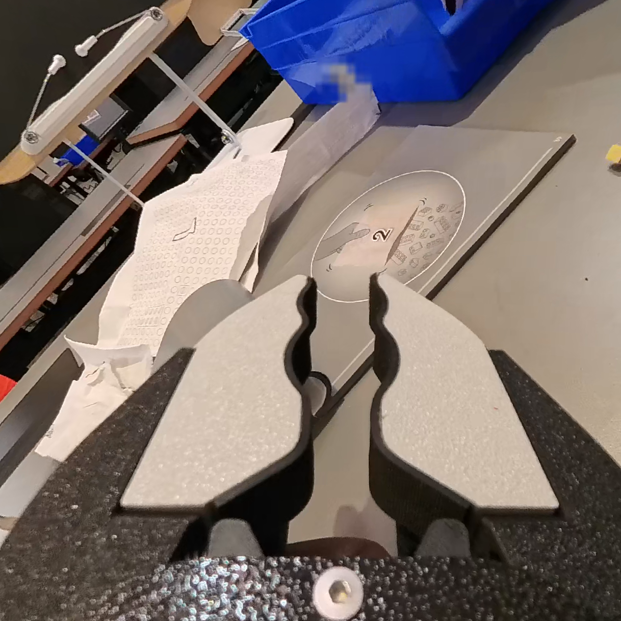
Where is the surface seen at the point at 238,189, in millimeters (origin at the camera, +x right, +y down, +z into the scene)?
(-62, -108, 372)

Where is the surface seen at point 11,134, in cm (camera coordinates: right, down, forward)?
(-30.7, -18.3, 45.6)

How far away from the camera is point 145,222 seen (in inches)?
16.86

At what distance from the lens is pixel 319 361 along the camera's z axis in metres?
0.221

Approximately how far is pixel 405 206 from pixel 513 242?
83 mm

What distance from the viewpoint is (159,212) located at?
16.40 inches

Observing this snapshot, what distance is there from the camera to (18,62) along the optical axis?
44.9 centimetres

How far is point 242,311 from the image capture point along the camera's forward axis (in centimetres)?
10.8

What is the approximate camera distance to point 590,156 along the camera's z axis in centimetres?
19.1

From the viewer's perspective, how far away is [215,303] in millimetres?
259

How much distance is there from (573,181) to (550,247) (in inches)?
1.61

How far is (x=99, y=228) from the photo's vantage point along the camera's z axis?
59.81 inches

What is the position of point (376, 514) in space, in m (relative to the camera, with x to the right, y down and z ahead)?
(0.026, 0.079, 0.157)

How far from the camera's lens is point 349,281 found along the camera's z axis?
247 millimetres

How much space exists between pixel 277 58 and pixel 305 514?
1.488 feet
